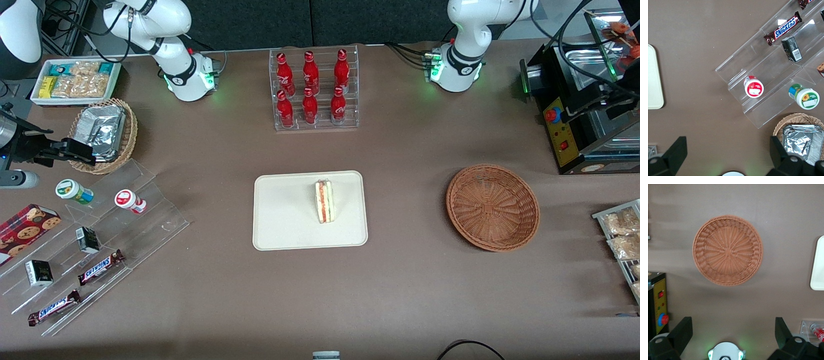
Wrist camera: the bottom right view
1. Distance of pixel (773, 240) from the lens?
about 0.638 m
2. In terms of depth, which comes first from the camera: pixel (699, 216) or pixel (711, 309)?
pixel (699, 216)
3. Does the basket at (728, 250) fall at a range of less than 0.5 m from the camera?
no
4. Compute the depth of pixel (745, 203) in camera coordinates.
about 0.606 m
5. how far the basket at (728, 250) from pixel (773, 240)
about 0.209 m
